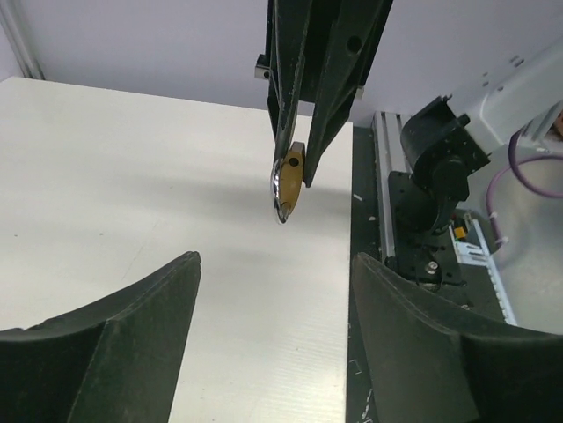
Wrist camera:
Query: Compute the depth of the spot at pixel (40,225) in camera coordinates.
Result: 15.9 inches
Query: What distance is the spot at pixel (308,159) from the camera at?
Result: 7.8 inches
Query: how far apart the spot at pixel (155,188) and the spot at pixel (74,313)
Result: 16.1 inches
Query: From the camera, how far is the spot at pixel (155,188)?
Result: 18.4 inches
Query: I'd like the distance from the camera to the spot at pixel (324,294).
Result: 14.2 inches
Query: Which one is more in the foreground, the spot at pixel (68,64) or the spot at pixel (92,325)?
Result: the spot at pixel (92,325)
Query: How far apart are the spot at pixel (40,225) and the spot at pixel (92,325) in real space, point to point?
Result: 16.3 inches
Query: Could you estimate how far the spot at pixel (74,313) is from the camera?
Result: 3.3 inches
